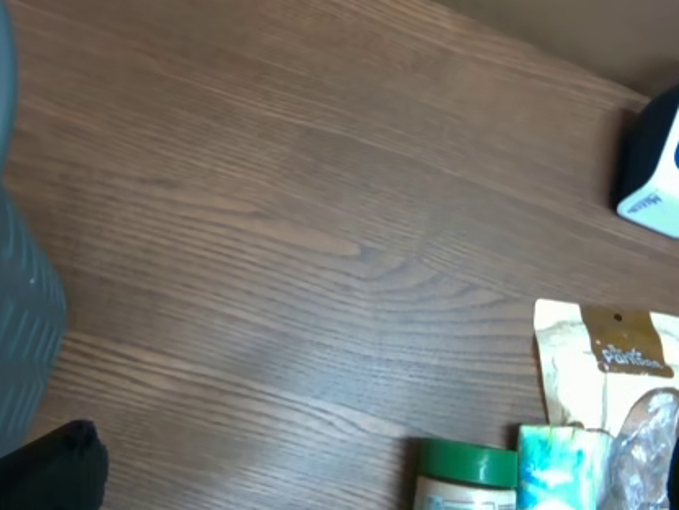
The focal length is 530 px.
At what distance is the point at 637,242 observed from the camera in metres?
0.483

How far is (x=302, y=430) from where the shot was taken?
37.9cm

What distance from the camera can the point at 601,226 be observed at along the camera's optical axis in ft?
1.571

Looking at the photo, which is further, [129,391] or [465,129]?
[465,129]

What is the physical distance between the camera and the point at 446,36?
1.616 ft

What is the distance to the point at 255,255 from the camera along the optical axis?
1.323 ft

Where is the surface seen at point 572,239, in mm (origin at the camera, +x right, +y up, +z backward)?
(210, 14, -469)

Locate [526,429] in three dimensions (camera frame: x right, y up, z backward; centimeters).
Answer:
(14.4, -13.4, -39.8)

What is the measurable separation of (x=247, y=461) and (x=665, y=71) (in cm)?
51.6

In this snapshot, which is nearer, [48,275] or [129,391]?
[48,275]

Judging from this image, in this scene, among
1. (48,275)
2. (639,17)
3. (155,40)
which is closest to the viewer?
(48,275)

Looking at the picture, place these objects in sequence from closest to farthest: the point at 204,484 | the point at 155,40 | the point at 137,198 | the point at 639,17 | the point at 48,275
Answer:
the point at 48,275
the point at 204,484
the point at 137,198
the point at 155,40
the point at 639,17

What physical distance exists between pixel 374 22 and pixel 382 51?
0.030 metres

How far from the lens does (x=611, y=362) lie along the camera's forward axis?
0.431m

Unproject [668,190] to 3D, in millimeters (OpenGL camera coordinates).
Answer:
(279, 55, -436)

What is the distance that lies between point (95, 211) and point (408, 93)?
10.74 inches

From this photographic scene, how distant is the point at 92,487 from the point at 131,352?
0.979ft

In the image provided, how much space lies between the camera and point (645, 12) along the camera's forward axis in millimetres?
450

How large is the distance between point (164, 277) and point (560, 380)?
1.052 ft

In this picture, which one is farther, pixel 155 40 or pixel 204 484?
pixel 155 40

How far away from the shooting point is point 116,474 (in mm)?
348

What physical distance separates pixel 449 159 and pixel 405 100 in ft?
0.212

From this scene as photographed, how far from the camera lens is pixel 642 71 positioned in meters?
0.509
